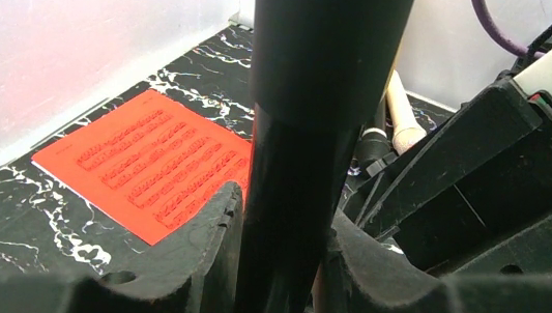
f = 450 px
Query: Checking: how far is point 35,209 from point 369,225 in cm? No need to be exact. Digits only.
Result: 46
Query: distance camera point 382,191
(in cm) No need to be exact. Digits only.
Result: 20
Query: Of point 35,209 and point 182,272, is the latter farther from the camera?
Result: No.
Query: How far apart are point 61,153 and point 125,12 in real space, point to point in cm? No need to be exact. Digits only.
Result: 23
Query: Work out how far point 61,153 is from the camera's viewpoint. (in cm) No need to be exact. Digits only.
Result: 58
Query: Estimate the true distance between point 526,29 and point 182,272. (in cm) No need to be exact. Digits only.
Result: 76
